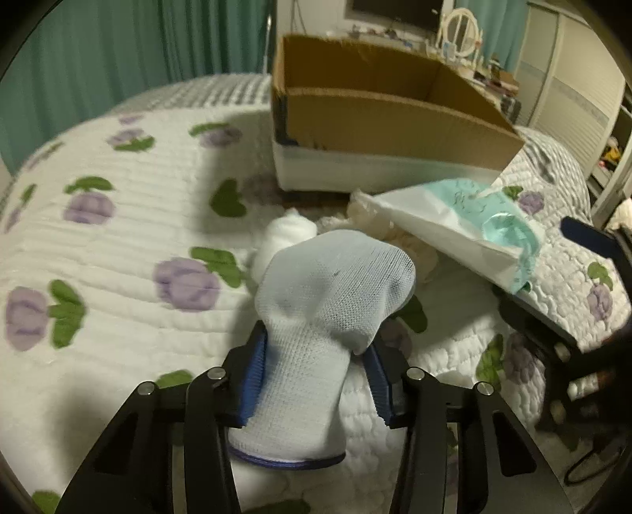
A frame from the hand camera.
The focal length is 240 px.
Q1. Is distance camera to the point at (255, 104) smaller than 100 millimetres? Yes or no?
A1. No

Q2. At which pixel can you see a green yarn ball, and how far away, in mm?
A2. I can't see the green yarn ball here.

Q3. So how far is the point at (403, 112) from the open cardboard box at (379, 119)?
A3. 17 millimetres

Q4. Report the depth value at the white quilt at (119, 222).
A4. 141 millimetres

